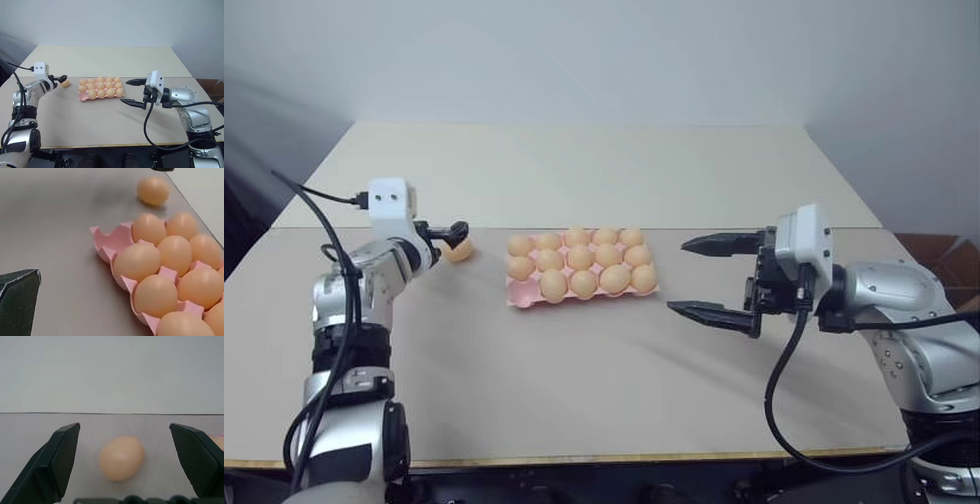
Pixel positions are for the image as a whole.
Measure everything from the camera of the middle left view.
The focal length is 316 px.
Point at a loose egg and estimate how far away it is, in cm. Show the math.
Location: (153, 190)
Edges: (138, 184), (168, 199)
Size in the image = √((168 − 138)² + (199 − 184)²) = 34 px
Real size ≈ 5.0 cm
Distance = focal length × real size ÷ size in the image = 316 × 5.0 ÷ 34 = 46.5 cm
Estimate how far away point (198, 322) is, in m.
0.254
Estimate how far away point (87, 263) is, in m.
0.351
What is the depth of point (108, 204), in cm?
44.6
